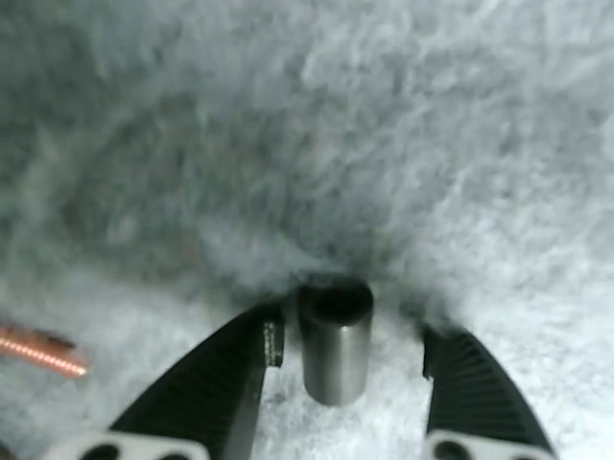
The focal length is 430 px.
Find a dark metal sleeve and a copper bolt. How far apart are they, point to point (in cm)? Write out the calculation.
Dark metal sleeve: pixel (336, 348), depth ≈ 11.0 cm
Copper bolt: pixel (34, 352), depth ≈ 12.4 cm
Offset across the image ≈ 8.6 cm
Depth offset = 12.4 − 11.0 = 1.4 cm
Straight-line distance = √(offset across the image² + depth offset²) = √(8.6² + 1.4²) = 8.7 cm
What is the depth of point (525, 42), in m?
0.078
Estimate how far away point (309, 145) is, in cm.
9.0
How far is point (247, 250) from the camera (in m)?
0.105
